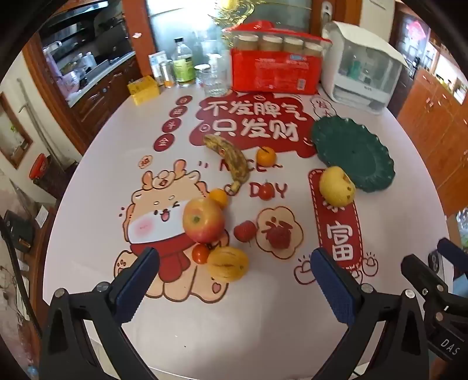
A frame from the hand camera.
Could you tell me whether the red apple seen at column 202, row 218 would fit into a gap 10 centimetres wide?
Yep
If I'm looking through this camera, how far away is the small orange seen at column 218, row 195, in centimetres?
~29.0 centimetres
